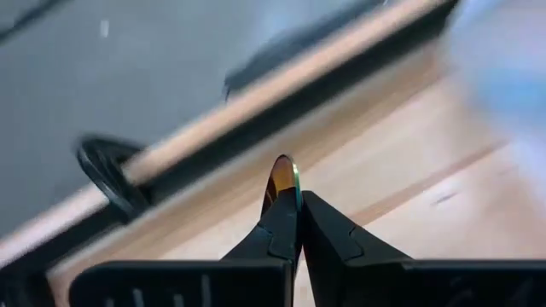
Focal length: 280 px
[request] Let me know the depth of the point at [490, 190]. I need it in mm. A rough figure will do. Format: JSON
[reply] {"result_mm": 188}
[request] Distance, the point at [417, 146] to the point at [201, 22]? I need it in mm. A rough figure will do. Format: JSON
[reply] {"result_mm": 1162}
[request] Tell me the distance between the camera and the point at [31, 80]. I need it in mm. A rough figure will do. Format: JSON
[reply] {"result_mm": 1224}
[request] Compared with the point at [201, 22], is the point at [533, 162] farther from the camera? Format: JSON
[reply] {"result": false}
[request] Can you tell how far the point at [417, 146] is from the camera? I need it in mm. A rough figure will do. Format: JSON
[reply] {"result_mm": 197}
[request] What distance separates the point at [347, 212] from the camera? I need it in mm. A rough figure will do. Format: JSON
[reply] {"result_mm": 198}
